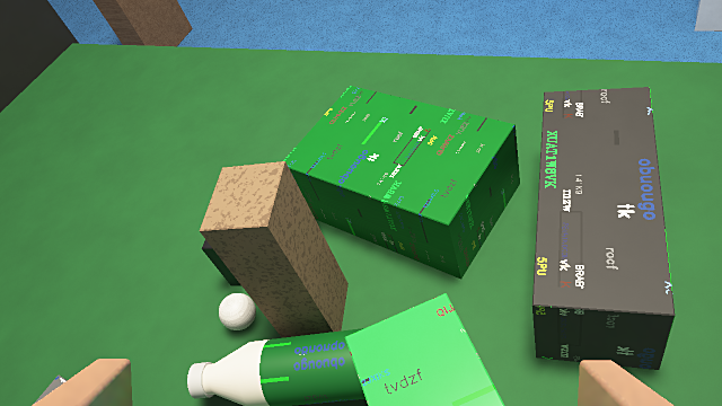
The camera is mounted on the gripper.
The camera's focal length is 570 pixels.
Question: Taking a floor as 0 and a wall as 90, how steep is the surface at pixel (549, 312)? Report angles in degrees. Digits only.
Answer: 90

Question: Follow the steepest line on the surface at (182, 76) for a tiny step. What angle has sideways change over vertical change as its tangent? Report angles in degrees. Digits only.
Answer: 90

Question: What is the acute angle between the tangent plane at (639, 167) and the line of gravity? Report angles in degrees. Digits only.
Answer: 90

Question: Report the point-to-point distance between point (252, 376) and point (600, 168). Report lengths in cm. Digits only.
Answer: 33.2

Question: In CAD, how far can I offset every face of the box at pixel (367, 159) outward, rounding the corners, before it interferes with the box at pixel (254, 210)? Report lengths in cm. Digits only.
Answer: 5.2

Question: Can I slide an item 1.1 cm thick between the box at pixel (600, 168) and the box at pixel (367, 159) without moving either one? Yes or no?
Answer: yes

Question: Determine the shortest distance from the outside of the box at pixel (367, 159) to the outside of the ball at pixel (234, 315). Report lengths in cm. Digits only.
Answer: 11.6

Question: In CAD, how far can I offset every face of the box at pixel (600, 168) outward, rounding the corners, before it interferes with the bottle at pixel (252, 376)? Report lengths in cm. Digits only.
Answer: 11.3

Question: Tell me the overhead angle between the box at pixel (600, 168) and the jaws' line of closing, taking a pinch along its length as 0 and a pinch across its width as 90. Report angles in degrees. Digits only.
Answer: 77

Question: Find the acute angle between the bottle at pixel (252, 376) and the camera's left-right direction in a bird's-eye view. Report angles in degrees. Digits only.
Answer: 1

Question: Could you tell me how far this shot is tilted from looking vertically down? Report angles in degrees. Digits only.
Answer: 43

